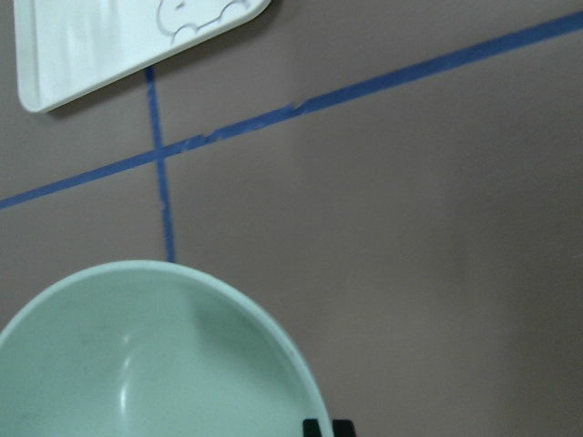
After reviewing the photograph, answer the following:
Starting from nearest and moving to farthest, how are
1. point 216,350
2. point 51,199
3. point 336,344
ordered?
point 216,350, point 336,344, point 51,199

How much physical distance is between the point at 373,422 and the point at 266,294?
0.356 ft

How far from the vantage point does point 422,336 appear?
9.97 inches

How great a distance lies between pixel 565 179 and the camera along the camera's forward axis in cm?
22.3

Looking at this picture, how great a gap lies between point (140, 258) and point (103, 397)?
19.1 centimetres

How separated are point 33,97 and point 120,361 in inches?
14.16

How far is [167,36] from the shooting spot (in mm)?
354

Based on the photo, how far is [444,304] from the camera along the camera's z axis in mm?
248

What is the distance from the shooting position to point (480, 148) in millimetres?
243

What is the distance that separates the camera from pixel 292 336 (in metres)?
0.292

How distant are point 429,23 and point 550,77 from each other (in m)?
0.077

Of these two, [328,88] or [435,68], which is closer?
[435,68]

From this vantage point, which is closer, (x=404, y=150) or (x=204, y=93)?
(x=404, y=150)

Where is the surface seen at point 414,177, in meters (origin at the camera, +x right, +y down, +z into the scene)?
(0.075, -0.024, 0.259)

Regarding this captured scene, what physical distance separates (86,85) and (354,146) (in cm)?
26.4

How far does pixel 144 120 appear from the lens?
0.366 meters

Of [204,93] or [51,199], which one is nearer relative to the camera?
[204,93]

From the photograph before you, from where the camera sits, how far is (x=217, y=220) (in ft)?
1.069

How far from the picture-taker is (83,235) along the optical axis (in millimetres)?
395

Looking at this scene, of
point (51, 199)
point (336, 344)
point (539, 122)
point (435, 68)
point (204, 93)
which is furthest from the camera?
point (51, 199)

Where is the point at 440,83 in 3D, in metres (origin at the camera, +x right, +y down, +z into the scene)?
(0.089, -0.081, 0.254)

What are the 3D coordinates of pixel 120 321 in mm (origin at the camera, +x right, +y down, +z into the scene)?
(-75, 46, 183)

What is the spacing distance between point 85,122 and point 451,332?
14.38 inches
